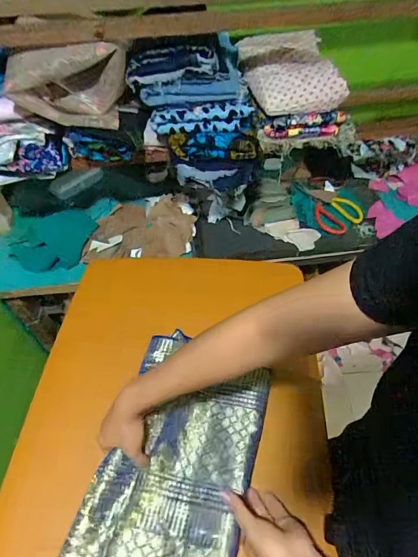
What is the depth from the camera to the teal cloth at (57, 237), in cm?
97.2
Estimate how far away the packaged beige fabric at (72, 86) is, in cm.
67.3
